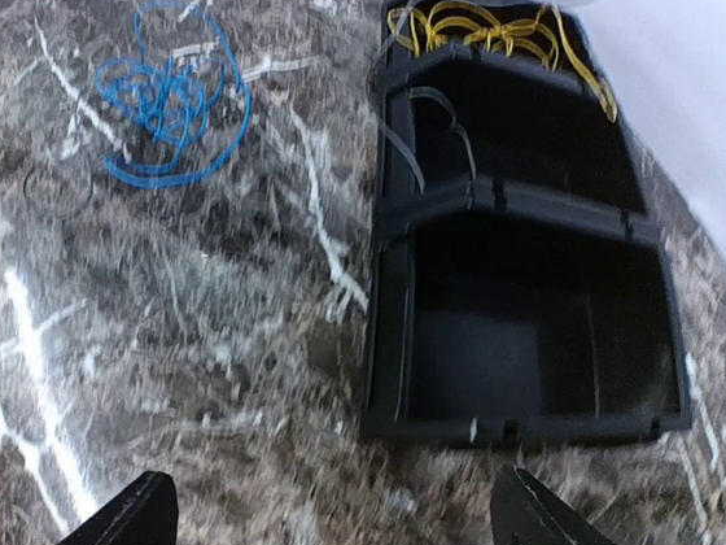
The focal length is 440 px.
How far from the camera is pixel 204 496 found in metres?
0.203

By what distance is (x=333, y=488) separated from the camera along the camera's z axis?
219mm

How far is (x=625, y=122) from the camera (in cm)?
28.1

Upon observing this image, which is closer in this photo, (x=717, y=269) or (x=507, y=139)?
(x=507, y=139)

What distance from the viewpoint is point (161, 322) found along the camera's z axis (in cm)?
23.6

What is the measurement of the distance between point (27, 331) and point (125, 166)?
13.0 centimetres

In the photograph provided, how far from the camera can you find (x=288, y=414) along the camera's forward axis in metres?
0.231

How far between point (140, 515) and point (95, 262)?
223 mm

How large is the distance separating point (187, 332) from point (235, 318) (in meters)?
0.029

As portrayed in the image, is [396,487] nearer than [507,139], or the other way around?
[396,487]

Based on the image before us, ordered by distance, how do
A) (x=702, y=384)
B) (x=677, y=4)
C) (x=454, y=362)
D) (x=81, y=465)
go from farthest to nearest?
1. (x=677, y=4)
2. (x=702, y=384)
3. (x=454, y=362)
4. (x=81, y=465)

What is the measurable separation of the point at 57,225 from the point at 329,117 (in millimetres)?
211

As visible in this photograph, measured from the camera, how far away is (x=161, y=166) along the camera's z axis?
278 mm

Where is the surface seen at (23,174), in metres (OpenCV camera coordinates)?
(-0.247, -0.073, 0.254)

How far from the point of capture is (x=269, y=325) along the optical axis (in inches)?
9.81

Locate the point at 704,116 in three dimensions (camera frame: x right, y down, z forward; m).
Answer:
(0.362, -0.162, 0.354)

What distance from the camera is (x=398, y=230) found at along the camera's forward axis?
0.784 ft

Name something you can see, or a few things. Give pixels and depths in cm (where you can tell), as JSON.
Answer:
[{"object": "yellow cable", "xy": [488, 27]}, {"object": "tray", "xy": [526, 423], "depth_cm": 17.3}, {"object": "blue cable", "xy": [170, 97]}]
